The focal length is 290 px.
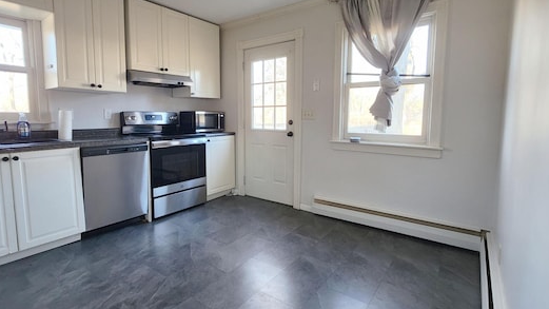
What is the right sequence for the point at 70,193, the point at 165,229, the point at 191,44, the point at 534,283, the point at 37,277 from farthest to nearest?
the point at 191,44, the point at 165,229, the point at 70,193, the point at 37,277, the point at 534,283

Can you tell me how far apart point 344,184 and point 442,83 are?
52.0 inches

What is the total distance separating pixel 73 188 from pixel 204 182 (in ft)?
4.84

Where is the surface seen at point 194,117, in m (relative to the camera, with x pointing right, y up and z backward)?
(-1.04, 0.48, -3.60)

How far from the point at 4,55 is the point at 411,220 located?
4.01 meters

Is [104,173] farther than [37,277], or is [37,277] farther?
[104,173]

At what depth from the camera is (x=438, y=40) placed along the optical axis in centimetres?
250

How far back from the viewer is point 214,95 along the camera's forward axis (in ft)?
13.0

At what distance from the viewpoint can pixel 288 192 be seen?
143 inches

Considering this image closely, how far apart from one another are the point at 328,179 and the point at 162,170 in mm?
1853

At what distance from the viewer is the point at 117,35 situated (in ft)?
9.21

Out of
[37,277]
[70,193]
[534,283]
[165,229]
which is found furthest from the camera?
[165,229]

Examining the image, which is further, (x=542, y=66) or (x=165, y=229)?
(x=165, y=229)

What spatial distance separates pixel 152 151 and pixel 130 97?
33.0 inches

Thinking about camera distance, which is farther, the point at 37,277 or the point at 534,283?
the point at 37,277

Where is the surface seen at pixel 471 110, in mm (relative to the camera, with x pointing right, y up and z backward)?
(1616, 370, -2440)

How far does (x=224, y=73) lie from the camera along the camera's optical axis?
4.02 m

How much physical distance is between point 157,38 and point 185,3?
1.68 feet

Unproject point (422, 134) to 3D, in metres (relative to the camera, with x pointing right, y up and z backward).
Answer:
(1.35, 0.19, -2.71)

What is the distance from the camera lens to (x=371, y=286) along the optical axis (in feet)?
6.57

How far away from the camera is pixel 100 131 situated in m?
3.04

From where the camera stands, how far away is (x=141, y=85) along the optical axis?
340 centimetres

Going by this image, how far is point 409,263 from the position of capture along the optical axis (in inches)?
91.0
